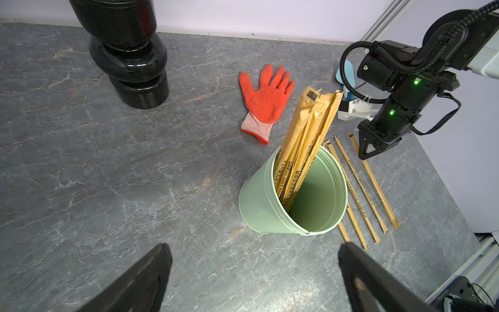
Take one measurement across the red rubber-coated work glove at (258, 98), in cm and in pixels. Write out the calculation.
Actual size ≈ 10.9 cm
Edges: (242, 90), (283, 110)
Size in pixels = √((283 - 242)² + (110 - 90)²) = 46 px
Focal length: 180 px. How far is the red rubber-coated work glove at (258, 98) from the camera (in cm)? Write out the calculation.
Depth = focal length · actual size / size in pixels = 180 · 10.9 / 46 = 42.7 cm
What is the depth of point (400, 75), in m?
0.281
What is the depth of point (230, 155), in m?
0.358
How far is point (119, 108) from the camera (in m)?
0.327
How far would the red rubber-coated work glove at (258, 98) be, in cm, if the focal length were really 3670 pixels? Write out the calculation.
Depth = focal length · actual size / size in pixels = 3670 · 10.9 / 46 = 869.6 cm
